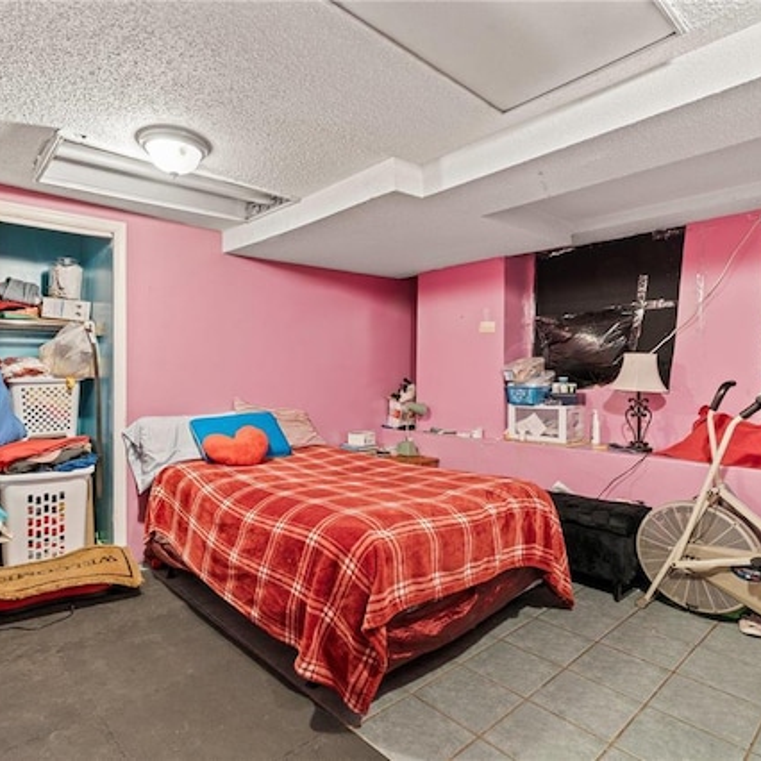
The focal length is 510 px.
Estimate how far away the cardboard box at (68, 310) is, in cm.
336.7
